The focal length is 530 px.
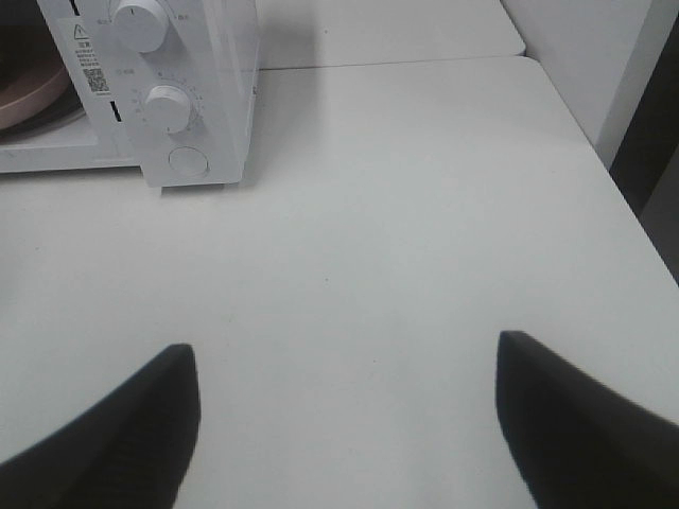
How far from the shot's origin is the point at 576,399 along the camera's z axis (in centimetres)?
8.7

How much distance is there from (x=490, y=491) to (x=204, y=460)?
0.186 meters

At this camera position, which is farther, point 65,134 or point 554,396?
point 65,134

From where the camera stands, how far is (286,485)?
343 mm

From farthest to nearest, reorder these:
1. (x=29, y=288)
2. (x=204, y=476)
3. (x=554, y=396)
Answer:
(x=29, y=288) → (x=204, y=476) → (x=554, y=396)

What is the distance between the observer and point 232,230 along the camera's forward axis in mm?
496

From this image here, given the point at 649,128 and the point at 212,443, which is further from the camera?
the point at 649,128

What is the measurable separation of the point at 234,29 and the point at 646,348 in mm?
448

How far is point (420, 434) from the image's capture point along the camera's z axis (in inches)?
14.26

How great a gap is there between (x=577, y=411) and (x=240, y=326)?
0.362 metres

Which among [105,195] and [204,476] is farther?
[105,195]

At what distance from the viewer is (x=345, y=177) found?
544mm

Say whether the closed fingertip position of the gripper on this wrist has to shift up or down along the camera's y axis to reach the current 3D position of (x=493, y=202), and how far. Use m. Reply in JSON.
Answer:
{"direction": "up", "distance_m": 0.064}

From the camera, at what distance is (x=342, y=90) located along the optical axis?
2.135ft

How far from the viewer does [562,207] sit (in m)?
0.508

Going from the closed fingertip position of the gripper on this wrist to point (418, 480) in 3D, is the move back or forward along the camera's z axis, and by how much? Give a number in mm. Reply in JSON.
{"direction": "forward", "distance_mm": 222}

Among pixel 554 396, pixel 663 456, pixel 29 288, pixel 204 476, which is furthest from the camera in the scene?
pixel 29 288

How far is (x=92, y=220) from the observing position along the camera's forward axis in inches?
20.06

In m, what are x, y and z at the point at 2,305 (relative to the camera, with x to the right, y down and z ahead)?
(-0.278, 0.058, 0.443)

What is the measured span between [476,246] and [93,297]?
13.08 inches

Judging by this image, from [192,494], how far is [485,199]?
0.355m

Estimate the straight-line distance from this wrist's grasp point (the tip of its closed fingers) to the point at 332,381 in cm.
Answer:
28.1

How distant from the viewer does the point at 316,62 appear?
699 mm

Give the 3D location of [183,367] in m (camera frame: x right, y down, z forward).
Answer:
(-0.031, 0.026, 0.106)

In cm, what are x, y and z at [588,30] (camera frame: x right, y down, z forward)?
(25.3, -20.9, 54.6)

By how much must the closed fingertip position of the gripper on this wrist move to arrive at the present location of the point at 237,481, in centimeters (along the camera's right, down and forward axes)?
(-6.6, 12.8, 22.4)

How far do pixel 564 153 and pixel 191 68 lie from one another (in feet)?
1.259
